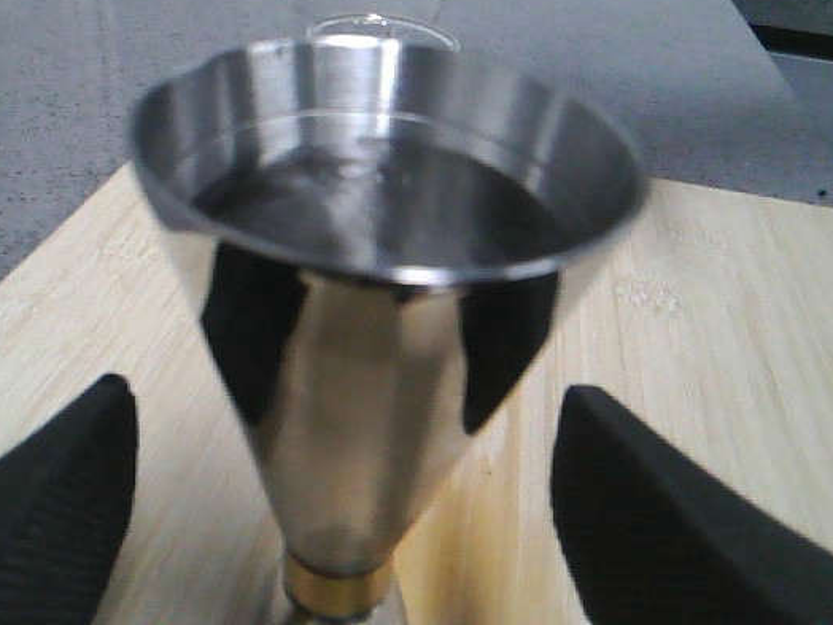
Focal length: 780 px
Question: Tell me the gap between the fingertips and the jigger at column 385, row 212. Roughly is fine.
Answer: 4 centimetres in a straight line.

